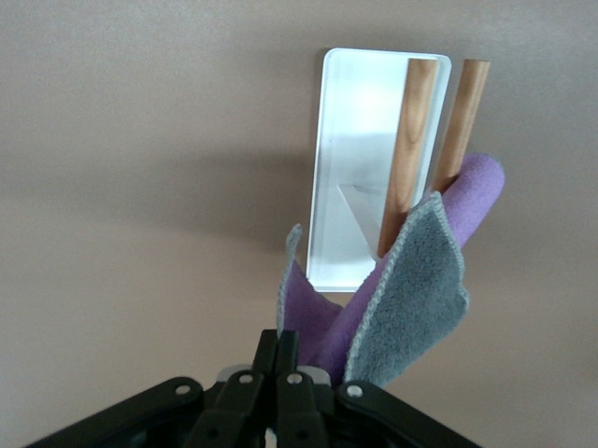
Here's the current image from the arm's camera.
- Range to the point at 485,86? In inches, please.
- The camera is 12.5in from the point at 485,86.
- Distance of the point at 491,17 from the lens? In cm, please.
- 29.2cm.
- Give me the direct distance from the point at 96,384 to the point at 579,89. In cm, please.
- Around 61.4cm.
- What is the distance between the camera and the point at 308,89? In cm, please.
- It's roughly 30.8cm from the lens.
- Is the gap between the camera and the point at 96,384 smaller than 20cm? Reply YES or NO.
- NO
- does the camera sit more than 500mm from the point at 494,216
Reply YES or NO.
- NO
